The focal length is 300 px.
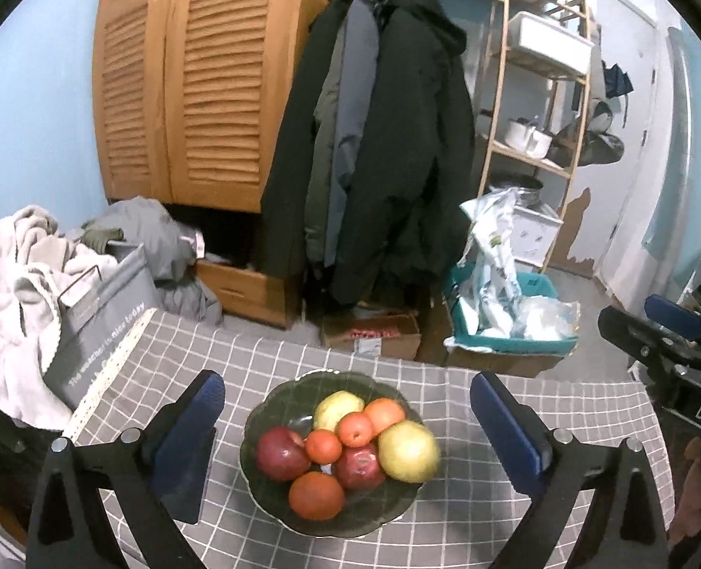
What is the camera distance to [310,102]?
0.530 m

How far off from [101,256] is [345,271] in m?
0.529

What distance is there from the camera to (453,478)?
324 mm

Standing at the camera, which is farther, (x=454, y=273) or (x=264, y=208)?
(x=454, y=273)

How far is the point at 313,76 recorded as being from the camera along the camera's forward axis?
0.512m

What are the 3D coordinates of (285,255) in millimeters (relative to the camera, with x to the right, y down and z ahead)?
(-154, -70, 692)

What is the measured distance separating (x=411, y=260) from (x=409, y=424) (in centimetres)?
47.7

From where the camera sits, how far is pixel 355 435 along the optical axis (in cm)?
31.5

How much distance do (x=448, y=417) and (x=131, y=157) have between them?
1.086 meters

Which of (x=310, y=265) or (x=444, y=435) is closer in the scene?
(x=444, y=435)

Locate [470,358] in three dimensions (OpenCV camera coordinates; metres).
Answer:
(0.278, 0.171, 0.634)

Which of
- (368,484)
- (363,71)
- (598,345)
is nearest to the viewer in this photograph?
(368,484)

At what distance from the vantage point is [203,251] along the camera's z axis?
0.911 meters

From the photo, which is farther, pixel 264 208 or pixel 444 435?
pixel 264 208

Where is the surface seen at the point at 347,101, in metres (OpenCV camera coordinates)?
(-0.004, -0.357, 0.501)

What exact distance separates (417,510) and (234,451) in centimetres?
26.3

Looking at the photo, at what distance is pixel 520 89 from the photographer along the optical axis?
77.4 cm

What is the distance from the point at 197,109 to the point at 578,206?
194.5 cm

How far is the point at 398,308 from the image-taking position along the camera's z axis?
992 mm

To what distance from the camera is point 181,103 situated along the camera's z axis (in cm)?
58.8

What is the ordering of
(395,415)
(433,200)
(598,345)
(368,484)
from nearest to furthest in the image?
1. (368,484)
2. (395,415)
3. (433,200)
4. (598,345)

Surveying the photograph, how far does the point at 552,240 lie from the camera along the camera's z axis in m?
0.752

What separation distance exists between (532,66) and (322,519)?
1.213 meters
